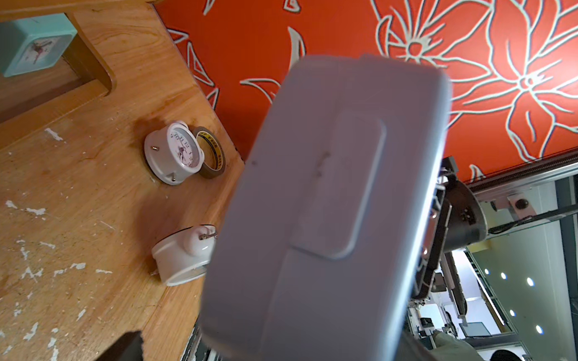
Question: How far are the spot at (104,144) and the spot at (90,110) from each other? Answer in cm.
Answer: 4.5 centimetres

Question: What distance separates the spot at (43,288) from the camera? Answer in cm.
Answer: 23.8 centimetres

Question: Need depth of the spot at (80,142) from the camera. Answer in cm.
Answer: 31.9 centimetres

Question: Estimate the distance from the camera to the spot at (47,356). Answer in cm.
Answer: 22.4 centimetres

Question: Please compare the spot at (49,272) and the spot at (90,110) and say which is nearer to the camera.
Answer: the spot at (49,272)

